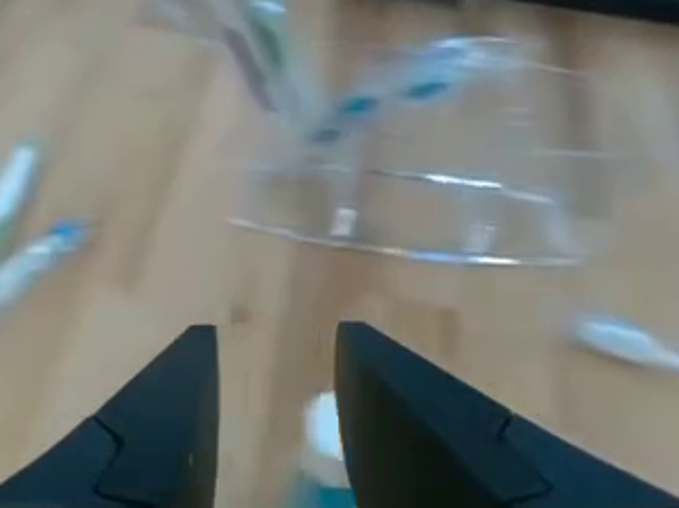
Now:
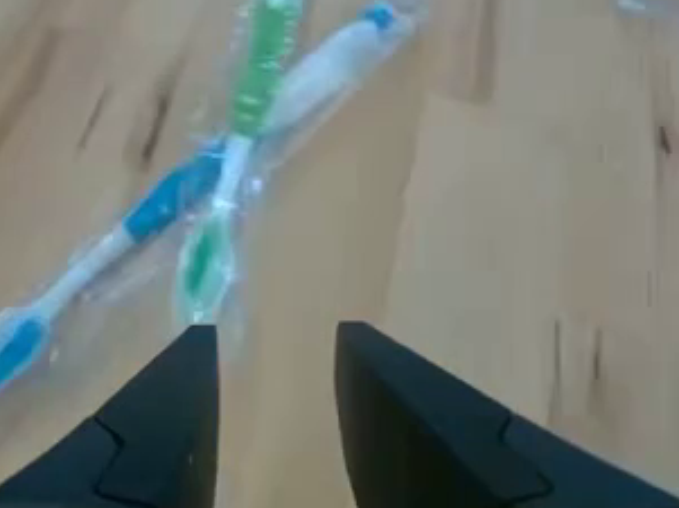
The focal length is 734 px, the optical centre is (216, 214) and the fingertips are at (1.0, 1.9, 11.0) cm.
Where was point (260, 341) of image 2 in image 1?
out of view
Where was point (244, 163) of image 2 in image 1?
out of view
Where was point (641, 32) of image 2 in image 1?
[242, 239]
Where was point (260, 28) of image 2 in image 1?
out of view
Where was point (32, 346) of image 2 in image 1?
out of view
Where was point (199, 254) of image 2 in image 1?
out of view
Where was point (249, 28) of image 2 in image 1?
out of view
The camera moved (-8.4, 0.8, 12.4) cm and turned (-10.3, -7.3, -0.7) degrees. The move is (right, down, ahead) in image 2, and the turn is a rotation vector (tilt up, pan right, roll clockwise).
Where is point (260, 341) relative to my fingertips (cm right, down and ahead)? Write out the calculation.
Match in image 1: out of view, so can't triangulate
Estimated depth ≈ 19.3 cm
Right of the camera = (x - centre x) × depth / focal length = (260 - 216) × 19.3 / 734 = 1.2 cm
Down from the camera = (y - centre y) × depth / focal length = (341 - 214) × 19.3 / 734 = 3.3 cm
Offset = (right, down, depth) - fingertips = (1.2, 3.3, 19.3) - (1.0, 1.9, 11.0) = (0.2, 1.4, 8.3) cm
If I closed now, would that point be between the fingertips? no
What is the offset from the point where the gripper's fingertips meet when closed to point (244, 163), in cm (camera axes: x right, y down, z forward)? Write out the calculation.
Match in image 1: out of view, so can't triangulate
Estimated depth ≈ 21.2 cm
Right of the camera = (x - centre x) × depth / focal length = (244 - 216) × 21.2 / 734 = 0.8 cm
Down from the camera = (y - centre y) × depth / focal length = (163 - 214) × 21.2 / 734 = -1.5 cm
Offset = (right, down, depth) - fingertips = (0.8, -1.5, 21.2) - (1.0, 1.9, 11.0) = (-0.2, -3.4, 10.2) cm
If I closed now, would that point be between the fingertips? no
